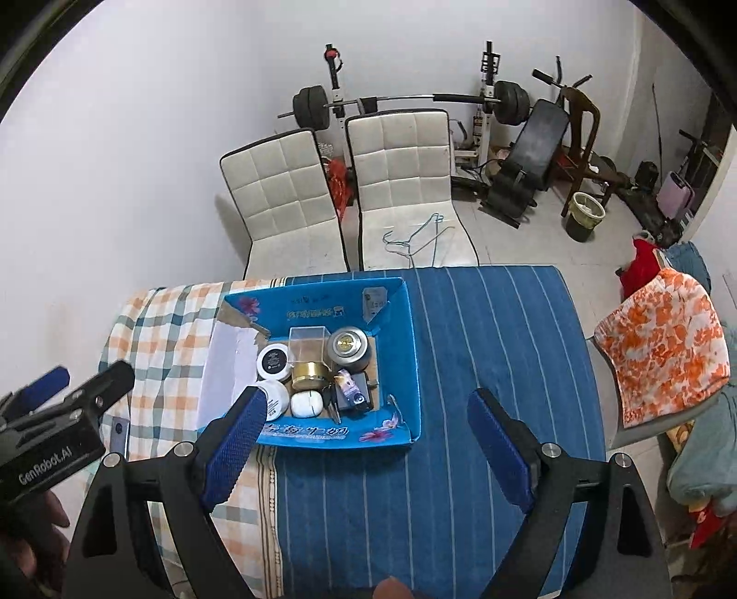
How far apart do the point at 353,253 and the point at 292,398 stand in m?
0.874

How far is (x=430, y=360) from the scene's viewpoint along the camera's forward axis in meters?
0.489

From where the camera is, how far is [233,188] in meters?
0.987

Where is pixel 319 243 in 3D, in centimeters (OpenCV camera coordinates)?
(-18.3, -28.3, 111.4)

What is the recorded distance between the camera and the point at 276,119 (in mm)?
1622

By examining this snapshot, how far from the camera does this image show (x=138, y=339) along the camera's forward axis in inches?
22.79

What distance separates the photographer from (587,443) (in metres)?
0.356

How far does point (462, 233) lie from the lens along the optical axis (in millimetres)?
1029

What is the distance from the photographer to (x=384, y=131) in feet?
2.971

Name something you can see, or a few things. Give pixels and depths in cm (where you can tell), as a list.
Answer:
- orange-patterned cloth (663, 350)
- blue striped cloth (498, 350): 48.0 cm

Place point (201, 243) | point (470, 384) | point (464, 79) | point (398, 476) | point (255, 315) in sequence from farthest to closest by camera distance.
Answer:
point (464, 79) → point (201, 243) → point (255, 315) → point (470, 384) → point (398, 476)

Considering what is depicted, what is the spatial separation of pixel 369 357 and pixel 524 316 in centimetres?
32.2

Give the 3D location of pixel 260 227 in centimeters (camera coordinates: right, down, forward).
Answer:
(-45.7, -37.6, 114.8)

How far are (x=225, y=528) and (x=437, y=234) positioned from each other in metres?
1.116

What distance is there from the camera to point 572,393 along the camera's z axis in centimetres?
41.1

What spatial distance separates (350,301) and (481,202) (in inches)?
61.86

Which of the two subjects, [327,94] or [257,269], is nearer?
[257,269]

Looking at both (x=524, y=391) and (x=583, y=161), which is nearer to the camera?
(x=524, y=391)
